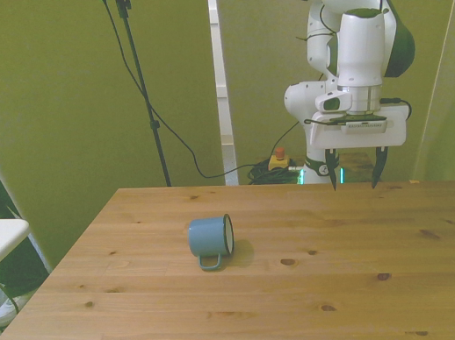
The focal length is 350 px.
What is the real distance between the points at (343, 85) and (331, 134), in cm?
9.7
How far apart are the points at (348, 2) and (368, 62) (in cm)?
27.8
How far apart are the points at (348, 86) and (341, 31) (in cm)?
9.7
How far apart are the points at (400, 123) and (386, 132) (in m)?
0.032
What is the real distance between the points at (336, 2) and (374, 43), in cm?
27.5
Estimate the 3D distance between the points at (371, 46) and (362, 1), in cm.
25.4
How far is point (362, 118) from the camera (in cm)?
68.2
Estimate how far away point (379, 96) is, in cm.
66.4
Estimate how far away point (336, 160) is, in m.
0.742
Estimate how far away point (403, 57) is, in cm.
69.8
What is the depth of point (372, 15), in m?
0.605
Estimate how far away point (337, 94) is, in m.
0.683
